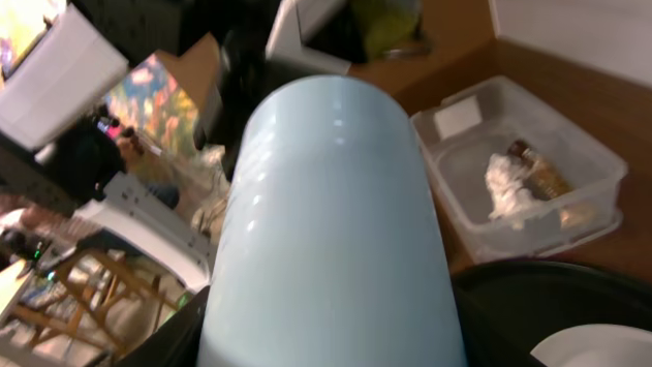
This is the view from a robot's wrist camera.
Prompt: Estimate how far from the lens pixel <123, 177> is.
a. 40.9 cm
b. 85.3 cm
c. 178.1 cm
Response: a

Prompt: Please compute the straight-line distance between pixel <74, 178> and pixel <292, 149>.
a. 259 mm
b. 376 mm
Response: b

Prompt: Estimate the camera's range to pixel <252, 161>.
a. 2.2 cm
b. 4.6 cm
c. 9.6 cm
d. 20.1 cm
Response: c

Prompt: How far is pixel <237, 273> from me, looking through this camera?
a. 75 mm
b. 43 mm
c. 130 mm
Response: a

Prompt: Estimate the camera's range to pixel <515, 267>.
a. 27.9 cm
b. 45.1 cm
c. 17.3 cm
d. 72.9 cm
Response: b

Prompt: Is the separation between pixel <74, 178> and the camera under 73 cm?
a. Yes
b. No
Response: a

